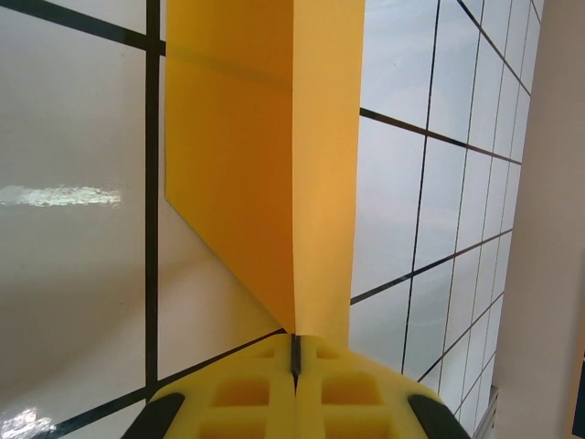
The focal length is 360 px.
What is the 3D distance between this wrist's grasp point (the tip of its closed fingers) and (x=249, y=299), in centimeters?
4.7

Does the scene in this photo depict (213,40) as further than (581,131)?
No

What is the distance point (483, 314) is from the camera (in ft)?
1.530

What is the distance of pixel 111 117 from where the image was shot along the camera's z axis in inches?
3.59

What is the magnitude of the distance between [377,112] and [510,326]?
24.25 inches

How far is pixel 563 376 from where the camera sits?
59.9 centimetres

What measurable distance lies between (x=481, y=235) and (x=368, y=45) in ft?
0.998

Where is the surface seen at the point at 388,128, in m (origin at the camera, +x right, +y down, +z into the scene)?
(0.055, -0.052, 0.203)

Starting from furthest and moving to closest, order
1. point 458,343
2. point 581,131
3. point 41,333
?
1. point 581,131
2. point 458,343
3. point 41,333

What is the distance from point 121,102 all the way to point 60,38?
1.8 cm

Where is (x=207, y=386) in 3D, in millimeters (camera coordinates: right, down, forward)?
(-15, 30, 67)

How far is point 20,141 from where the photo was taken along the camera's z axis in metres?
0.077

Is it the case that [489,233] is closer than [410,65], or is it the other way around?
[410,65]

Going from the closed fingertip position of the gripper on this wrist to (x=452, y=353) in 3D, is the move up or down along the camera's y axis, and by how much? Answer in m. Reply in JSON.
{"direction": "down", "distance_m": 0.105}

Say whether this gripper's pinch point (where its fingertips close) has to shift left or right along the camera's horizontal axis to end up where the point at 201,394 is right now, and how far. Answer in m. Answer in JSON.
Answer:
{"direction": "left", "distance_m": 0.017}

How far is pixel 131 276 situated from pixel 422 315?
24.7cm

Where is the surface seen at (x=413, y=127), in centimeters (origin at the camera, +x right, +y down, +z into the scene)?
(7.8, -6.0, 23.0)

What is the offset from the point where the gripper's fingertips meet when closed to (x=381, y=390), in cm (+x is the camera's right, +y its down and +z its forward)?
(1.5, -0.3, -2.8)

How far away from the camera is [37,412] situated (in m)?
0.087

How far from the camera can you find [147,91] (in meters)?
0.097

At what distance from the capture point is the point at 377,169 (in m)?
0.200

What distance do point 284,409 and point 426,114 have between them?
9.04 inches

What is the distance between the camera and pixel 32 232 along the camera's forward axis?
81mm

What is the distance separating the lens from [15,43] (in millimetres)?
75

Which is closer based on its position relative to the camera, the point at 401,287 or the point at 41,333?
the point at 41,333

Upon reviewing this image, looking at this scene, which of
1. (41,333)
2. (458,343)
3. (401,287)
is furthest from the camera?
(458,343)

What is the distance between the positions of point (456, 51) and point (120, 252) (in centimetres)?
28.0
